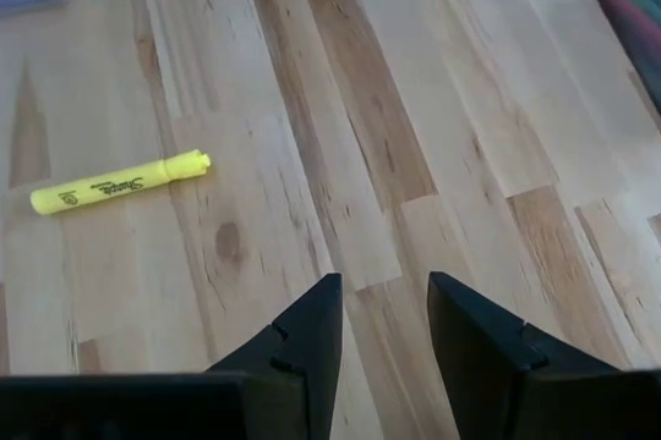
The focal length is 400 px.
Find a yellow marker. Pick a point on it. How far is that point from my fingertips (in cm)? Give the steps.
Where the fingertips would meet: at (389, 288), depth ≈ 10.9 cm
Yellow marker: at (78, 193), depth ≈ 27.2 cm
Forward = object depth − fingertip depth = 27.2 − 10.9 = 16.3 cm
Right of the fingertips ≈ -20.0 cm
Down from the fingertips ≈ -3.8 cm
Straight-line distance = √(forward² + right² + down²) = √(16.3² + (-20.0)² + (-3.8)²) = 26.1 cm
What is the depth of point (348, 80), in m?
0.314
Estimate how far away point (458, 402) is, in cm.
8.9
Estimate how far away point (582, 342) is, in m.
0.256
